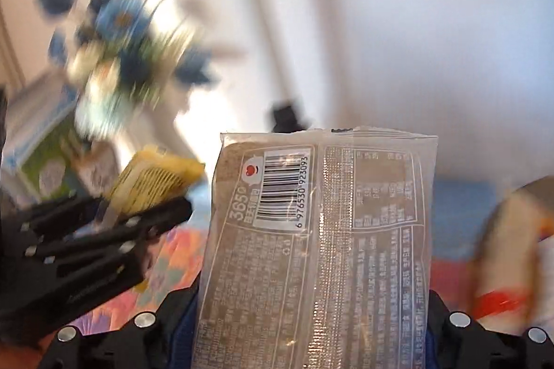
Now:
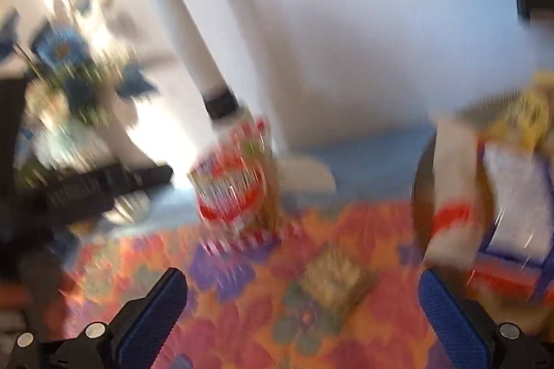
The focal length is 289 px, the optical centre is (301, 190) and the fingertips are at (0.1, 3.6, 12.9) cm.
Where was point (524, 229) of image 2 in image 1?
out of view
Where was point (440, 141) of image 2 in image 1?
[505, 214]
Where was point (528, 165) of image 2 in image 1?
out of view
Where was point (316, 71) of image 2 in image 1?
[386, 105]
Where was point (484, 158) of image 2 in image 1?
[542, 245]
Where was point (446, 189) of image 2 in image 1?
[502, 268]
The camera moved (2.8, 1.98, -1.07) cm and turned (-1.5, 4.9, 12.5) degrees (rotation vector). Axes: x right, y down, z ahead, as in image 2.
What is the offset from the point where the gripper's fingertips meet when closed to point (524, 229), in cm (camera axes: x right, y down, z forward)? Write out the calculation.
In image 1: out of view, so can't triangulate
Depth by eye: about 11.1 cm
Right of the camera: about 11.1 cm
Down from the camera: about 1.9 cm
From the fingertips = (right, down, depth) - fingertips = (11.1, 1.9, 11.1) - (0.1, 3.6, 12.9) = (11.0, -1.7, -1.8) cm
Would closing now pinch that exact spot? no
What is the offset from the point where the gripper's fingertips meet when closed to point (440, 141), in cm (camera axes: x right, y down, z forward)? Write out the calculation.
In image 1: (505, 214)
Lens distortion: too large to triangulate
Depth by eye: about 20.1 cm
Right of the camera: about 10.7 cm
Down from the camera: about -3.7 cm
From the fingertips = (right, down, depth) - fingertips = (10.7, -3.7, 20.1) - (0.1, 3.6, 12.9) = (10.6, -7.3, 7.2) cm
Would closing now pinch that exact spot? no
